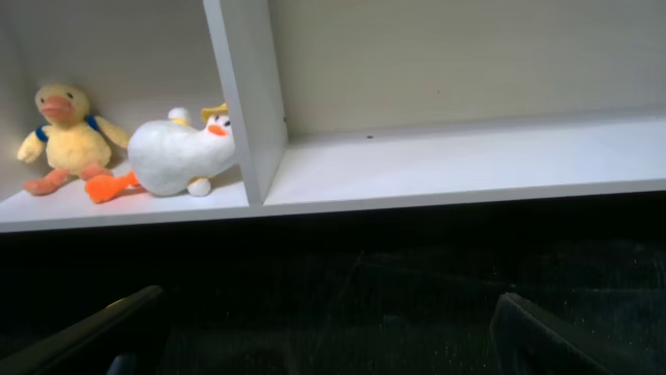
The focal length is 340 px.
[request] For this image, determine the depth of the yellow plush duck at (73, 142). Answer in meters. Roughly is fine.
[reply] 0.40 m.
